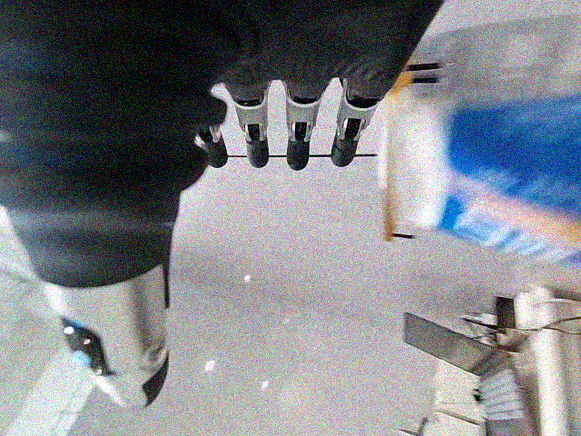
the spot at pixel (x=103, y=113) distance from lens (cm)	4.1
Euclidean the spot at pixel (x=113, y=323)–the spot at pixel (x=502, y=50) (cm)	43.1
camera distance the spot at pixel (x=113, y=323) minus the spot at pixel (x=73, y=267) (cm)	2.3
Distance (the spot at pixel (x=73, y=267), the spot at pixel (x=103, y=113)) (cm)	5.3
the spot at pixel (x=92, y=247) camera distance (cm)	7.2
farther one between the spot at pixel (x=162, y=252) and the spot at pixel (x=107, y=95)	spot at pixel (x=162, y=252)
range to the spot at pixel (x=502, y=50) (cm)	30.9
